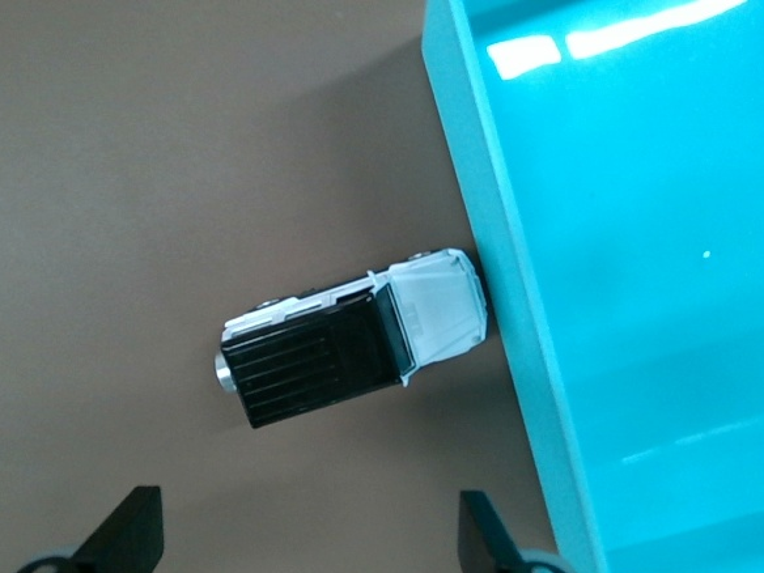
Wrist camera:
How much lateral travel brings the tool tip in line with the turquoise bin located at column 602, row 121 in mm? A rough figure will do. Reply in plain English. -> Compared with the fingertips, the turquoise bin sits off to the side by 137 millimeters right.
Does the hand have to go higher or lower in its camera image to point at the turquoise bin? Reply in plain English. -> In the camera picture, the vertical way to aim at the turquoise bin is up.
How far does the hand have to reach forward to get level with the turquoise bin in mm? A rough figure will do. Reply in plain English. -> The turquoise bin lies ahead of the gripper tips, along the gripper axis, by 100 millimeters.
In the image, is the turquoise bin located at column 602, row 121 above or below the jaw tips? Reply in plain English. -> In the image, the turquoise bin located at column 602, row 121 is above the jaw tips.
